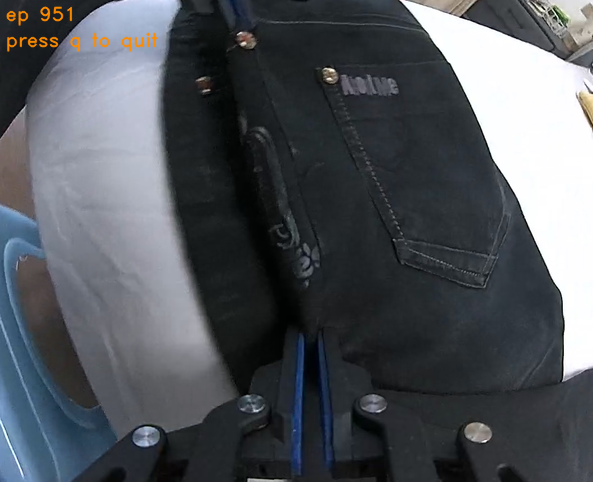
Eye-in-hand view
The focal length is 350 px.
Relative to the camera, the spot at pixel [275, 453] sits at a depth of 2.7 inches.
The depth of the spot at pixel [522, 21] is 46.5 inches.
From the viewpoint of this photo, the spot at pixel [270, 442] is 2.9 inches away.
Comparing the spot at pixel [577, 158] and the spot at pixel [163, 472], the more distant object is the spot at pixel [577, 158].
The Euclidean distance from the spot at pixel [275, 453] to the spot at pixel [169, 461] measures 1.0 inches.
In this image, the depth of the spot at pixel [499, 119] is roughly 13.9 inches.
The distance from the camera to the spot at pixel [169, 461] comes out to 2.5 inches.
